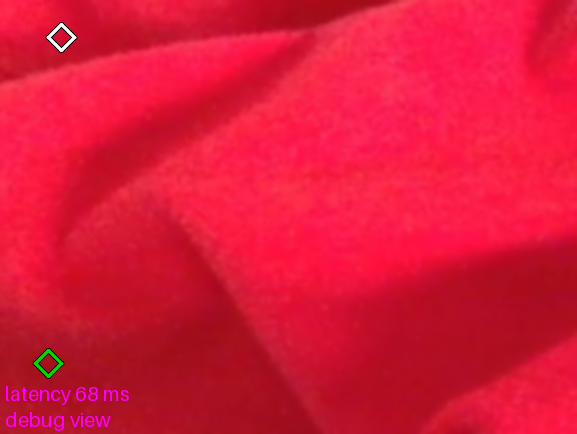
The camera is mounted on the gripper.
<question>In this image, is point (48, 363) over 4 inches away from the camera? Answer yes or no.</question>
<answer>Yes</answer>
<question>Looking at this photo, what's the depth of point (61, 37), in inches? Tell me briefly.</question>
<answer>9 inches, roughly.</answer>
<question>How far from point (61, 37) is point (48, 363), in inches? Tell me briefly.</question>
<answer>roughly 4 inches</answer>
